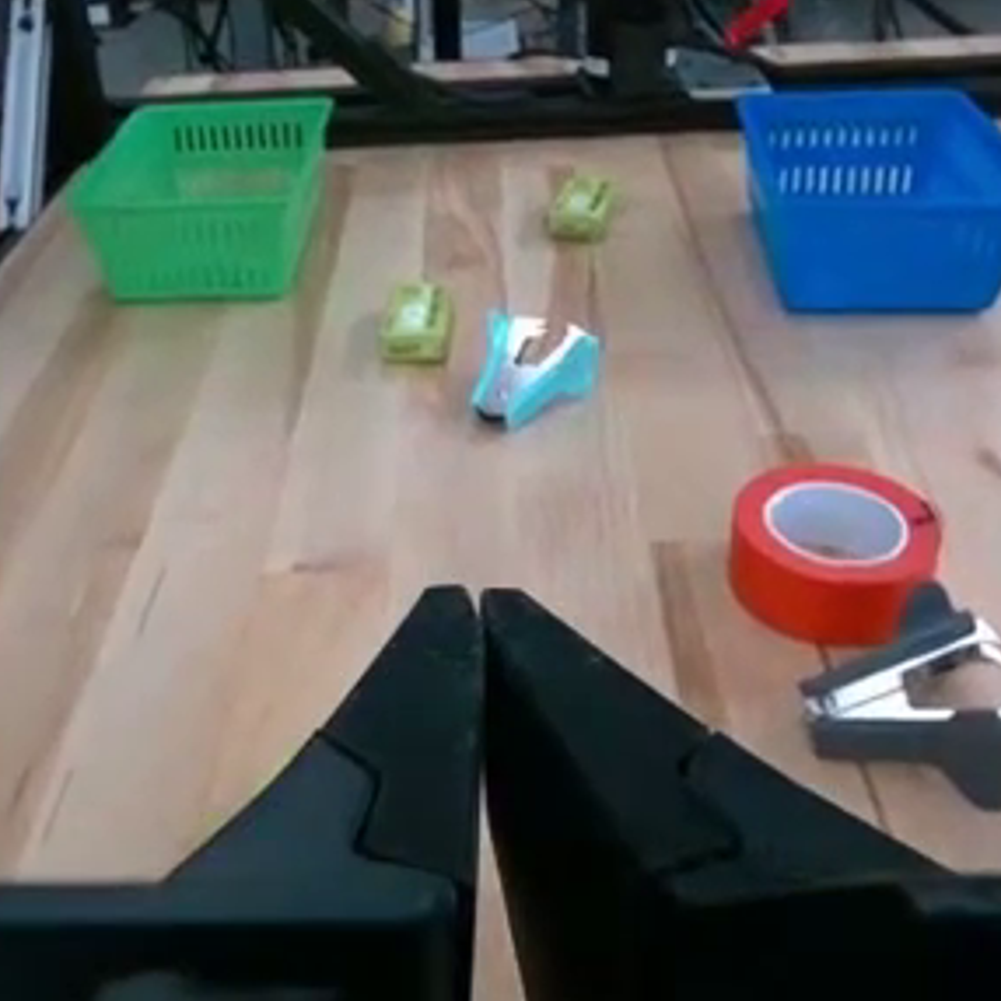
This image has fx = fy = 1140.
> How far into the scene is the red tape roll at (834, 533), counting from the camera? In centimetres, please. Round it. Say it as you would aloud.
Thirty-five centimetres
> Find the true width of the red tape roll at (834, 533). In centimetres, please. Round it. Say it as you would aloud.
Six centimetres
